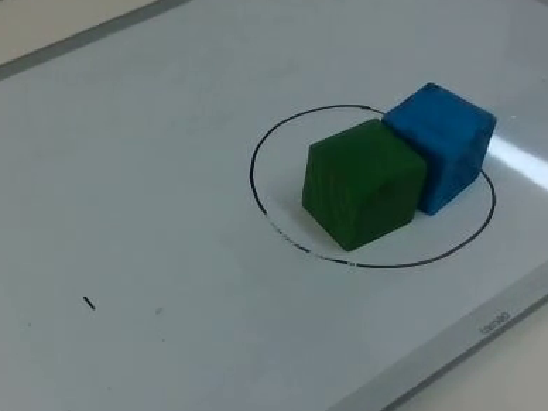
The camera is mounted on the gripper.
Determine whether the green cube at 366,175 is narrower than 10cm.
Yes
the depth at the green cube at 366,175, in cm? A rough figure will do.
49cm
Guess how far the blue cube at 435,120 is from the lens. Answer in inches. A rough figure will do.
20in
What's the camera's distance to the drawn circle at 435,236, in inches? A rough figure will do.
21in
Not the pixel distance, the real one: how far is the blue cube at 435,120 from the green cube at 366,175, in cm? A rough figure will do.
6cm
